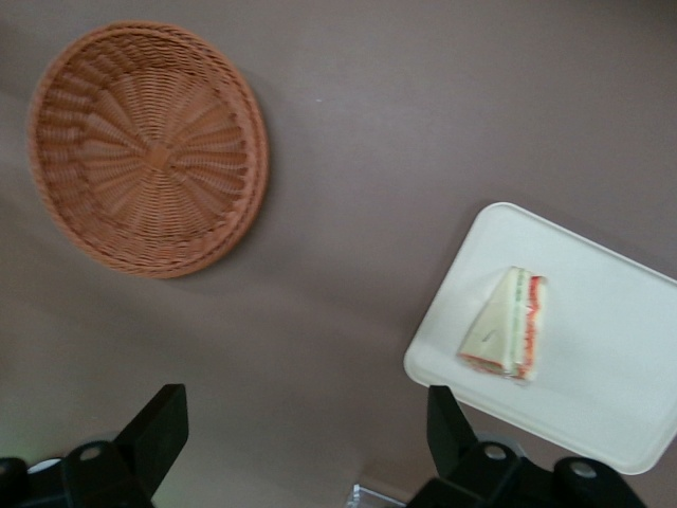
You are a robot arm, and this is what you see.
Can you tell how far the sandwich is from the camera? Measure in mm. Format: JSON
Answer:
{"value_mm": 538}
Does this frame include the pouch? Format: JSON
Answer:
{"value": false}
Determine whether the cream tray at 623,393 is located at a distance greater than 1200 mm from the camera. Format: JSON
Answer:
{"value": false}
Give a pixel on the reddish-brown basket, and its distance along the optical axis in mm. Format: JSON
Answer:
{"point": [148, 148], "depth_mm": 517}
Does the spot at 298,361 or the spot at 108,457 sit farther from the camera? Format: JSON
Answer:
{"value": "spot at 298,361"}
